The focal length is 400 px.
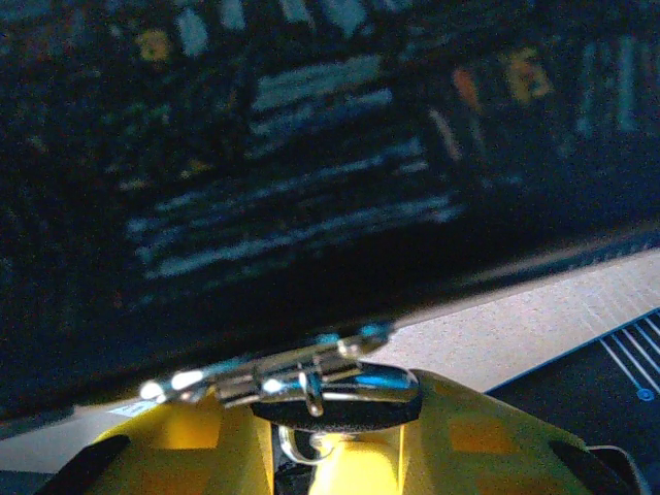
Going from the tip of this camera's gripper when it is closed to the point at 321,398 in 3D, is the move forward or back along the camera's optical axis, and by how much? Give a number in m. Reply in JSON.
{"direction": "back", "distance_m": 0.023}

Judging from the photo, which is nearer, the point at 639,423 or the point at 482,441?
the point at 482,441

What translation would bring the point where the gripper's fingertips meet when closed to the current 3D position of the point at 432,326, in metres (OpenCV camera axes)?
(0.117, 0.057, 0.369)

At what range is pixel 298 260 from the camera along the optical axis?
5.7 cm

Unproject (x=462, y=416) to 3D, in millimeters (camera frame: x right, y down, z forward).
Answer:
(23, 29, 69)

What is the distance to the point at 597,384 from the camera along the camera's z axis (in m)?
0.627

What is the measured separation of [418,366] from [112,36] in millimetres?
535

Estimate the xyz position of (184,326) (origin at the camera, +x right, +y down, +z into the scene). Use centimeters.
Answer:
(-2.1, 1.2, 5.8)

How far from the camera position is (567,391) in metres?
0.644

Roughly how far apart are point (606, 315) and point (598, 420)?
0.556ft

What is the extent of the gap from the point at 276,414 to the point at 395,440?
0.023 meters

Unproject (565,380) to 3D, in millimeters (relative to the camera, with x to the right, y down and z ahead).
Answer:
(387, 218, 652)

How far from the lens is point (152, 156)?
54 millimetres

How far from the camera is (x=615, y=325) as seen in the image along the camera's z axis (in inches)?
24.07

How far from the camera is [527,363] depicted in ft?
2.085

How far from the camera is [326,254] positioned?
57 millimetres

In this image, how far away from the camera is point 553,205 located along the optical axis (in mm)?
58

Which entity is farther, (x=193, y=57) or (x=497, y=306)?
(x=497, y=306)

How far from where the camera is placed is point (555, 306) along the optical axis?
50.8 centimetres

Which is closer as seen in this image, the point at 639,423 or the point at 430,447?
the point at 430,447

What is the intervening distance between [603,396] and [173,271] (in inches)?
29.58

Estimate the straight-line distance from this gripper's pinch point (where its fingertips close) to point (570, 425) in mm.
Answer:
691

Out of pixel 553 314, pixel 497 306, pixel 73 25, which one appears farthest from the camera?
pixel 553 314

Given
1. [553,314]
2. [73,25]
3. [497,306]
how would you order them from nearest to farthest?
[73,25], [497,306], [553,314]

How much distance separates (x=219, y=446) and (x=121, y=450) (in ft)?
0.048

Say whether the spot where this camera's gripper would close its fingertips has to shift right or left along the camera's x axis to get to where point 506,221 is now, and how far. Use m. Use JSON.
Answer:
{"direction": "right", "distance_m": 0.024}

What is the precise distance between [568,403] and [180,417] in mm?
731
